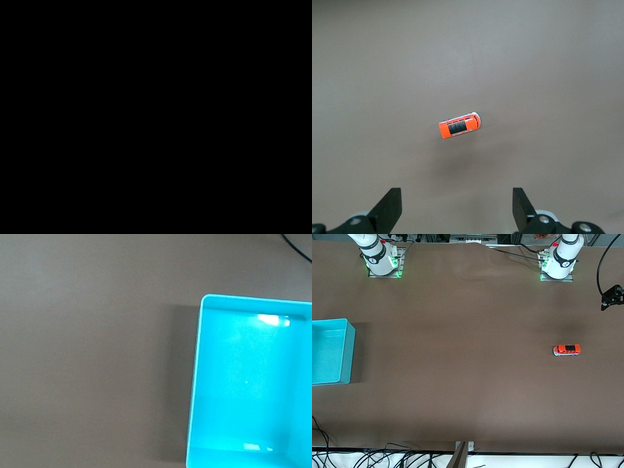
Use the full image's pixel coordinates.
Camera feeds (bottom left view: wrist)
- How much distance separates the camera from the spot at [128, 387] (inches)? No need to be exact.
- Around 25 inches
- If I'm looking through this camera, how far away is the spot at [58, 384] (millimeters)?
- Around 631 millimeters
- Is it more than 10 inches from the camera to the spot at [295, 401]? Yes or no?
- Yes
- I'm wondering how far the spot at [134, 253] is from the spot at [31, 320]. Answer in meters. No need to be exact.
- Around 0.25 meters
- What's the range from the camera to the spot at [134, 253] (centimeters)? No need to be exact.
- Around 62 centimeters
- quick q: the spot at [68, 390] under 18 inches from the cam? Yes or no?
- No
